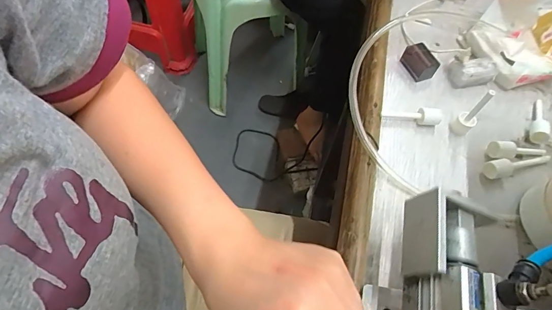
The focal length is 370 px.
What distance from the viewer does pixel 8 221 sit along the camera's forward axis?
0.151m

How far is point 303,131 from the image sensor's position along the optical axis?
1.115m

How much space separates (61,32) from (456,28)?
466 mm

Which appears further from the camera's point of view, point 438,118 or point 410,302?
point 438,118

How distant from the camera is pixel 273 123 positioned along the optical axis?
1267mm

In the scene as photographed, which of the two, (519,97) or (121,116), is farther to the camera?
(519,97)

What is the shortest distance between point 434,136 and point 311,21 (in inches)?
23.28

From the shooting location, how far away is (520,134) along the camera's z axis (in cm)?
41.4

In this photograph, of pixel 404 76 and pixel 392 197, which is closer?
pixel 392 197

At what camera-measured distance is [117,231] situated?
20.3 cm

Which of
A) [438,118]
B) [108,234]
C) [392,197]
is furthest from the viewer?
[438,118]

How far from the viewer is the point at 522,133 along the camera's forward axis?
41.4 centimetres

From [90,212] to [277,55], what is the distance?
132.7 cm

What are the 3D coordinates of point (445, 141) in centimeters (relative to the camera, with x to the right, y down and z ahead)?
(18.5, -1.5, 40.1)

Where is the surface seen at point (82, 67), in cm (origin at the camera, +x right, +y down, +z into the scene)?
(-11.8, -5.4, 22.6)

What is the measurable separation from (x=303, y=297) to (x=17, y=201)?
0.435 feet

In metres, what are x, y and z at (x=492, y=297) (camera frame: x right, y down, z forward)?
(0.132, 0.087, 0.224)

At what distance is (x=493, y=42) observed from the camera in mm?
427

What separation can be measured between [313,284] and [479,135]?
0.317 metres

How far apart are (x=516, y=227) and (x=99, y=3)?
1.311 feet

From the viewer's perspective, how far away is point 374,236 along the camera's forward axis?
33.9cm

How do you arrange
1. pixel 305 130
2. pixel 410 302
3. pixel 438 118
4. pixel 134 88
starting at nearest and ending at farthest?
pixel 410 302 < pixel 134 88 < pixel 438 118 < pixel 305 130

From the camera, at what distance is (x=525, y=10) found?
17.08 inches
